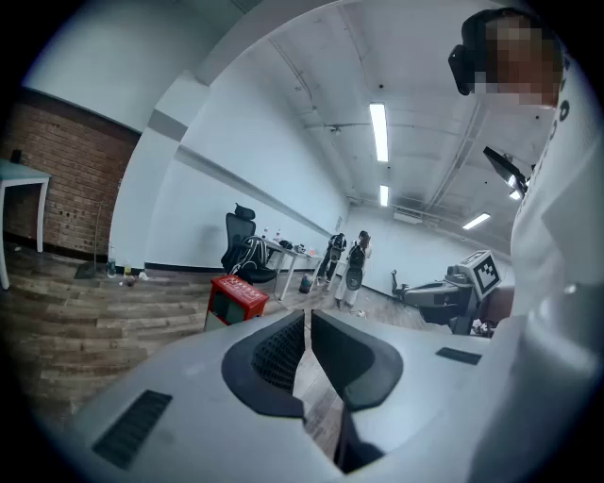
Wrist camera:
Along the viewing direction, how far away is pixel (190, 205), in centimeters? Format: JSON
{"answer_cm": 149.2}
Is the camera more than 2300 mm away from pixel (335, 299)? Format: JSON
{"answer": true}
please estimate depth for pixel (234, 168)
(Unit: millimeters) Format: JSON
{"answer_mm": 1700}
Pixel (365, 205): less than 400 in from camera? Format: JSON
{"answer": true}
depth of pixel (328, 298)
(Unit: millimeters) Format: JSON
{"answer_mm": 2842}
